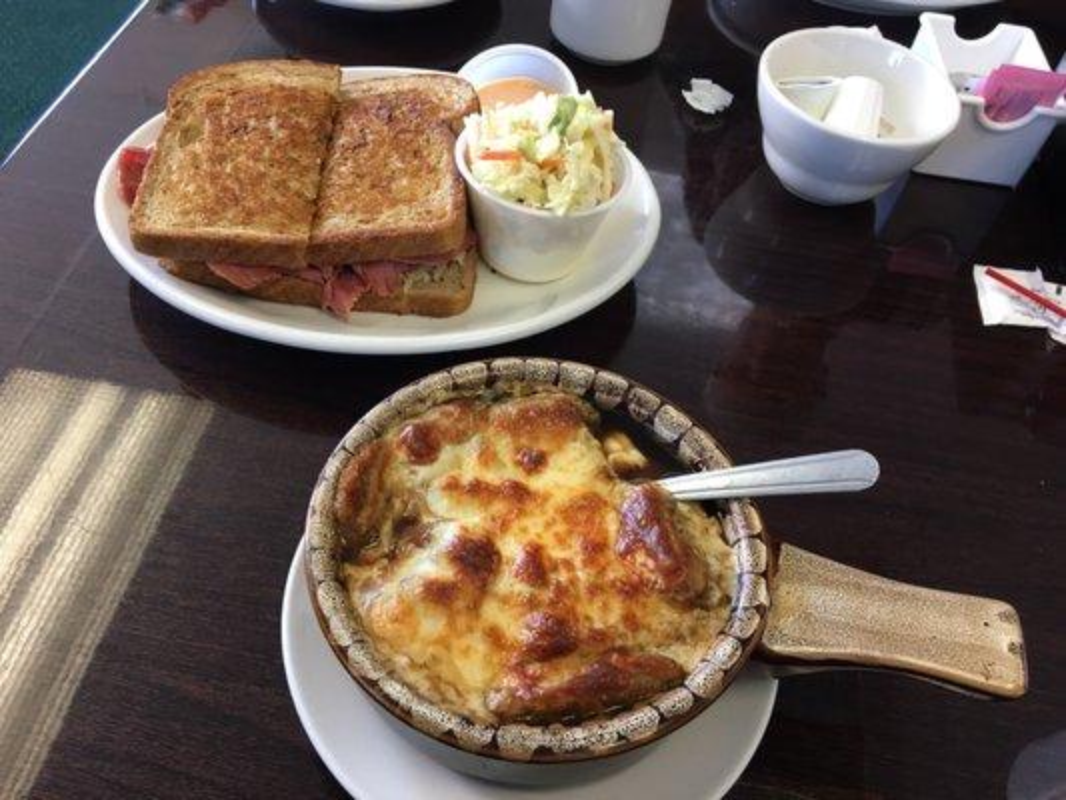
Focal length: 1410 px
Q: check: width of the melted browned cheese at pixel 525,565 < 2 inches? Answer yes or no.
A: no
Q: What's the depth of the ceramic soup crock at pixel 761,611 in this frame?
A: 14.9 inches
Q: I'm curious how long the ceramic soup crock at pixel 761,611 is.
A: 7.6 inches
